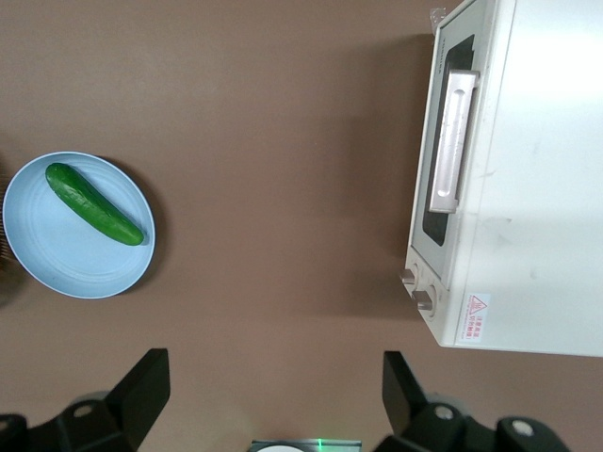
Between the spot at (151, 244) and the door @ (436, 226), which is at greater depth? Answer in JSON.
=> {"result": "spot at (151, 244)"}
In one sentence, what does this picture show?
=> A brown surface seen from above holds a round plate with a cucumber-like green vegetable on it and a white toaster oven, with black gripper parts at the bottom edge.
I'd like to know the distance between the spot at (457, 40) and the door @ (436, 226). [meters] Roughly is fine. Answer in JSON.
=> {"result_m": 0.21}
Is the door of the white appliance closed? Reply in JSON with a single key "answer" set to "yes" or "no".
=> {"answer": "yes"}
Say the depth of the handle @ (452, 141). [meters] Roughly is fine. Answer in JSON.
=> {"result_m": 0.34}
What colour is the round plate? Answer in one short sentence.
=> The plate is light blue.
